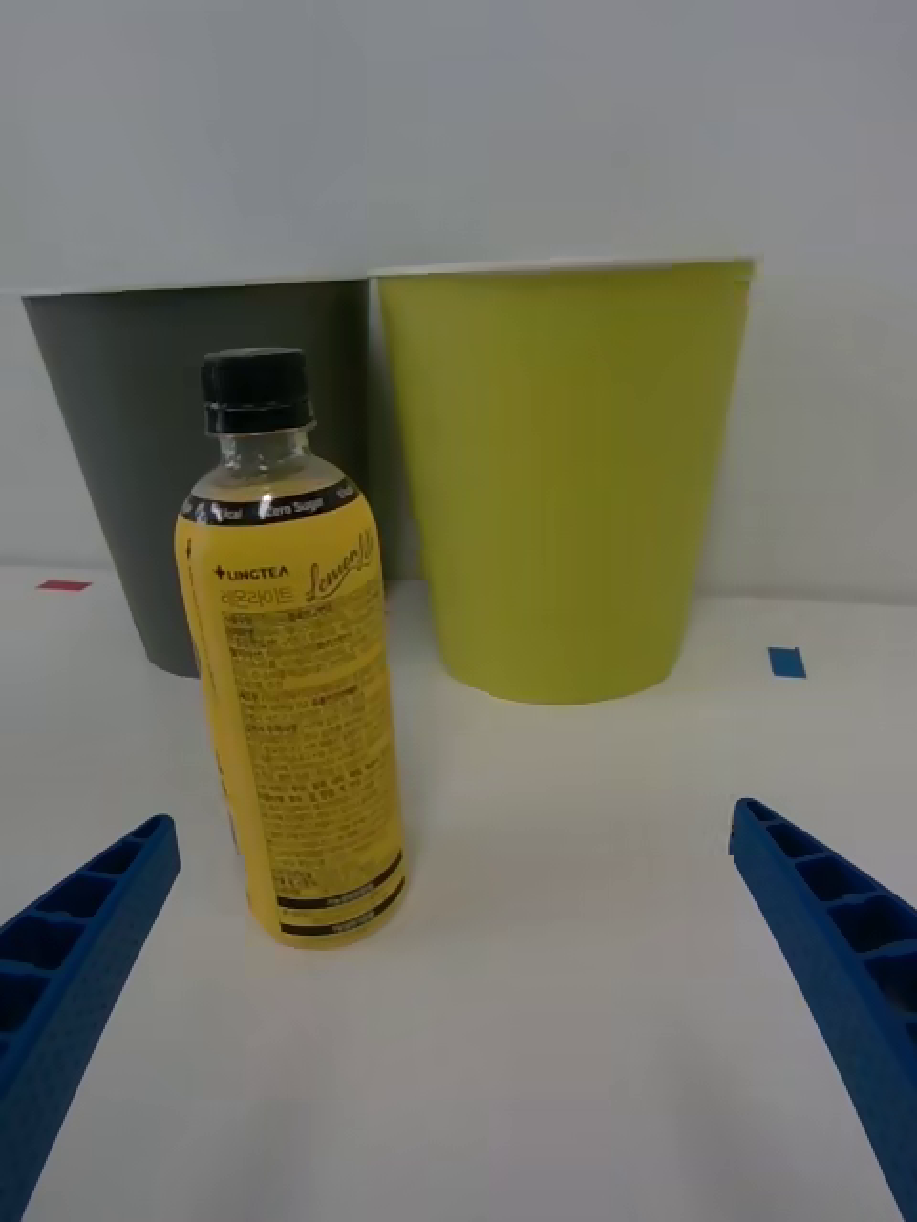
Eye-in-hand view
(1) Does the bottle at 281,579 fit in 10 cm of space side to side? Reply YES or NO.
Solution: YES
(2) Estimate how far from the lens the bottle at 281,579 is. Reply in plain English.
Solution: Along the camera's viewing axis, the bottle at 281,579 is 21.2 cm out.
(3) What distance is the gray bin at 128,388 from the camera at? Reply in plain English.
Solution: Along the camera's viewing axis, the gray bin at 128,388 is 38.2 cm out.
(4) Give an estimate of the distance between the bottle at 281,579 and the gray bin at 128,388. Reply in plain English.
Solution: The gray bin at 128,388 lies at a distance from the bottle at 281,579 of about 23.2 cm.
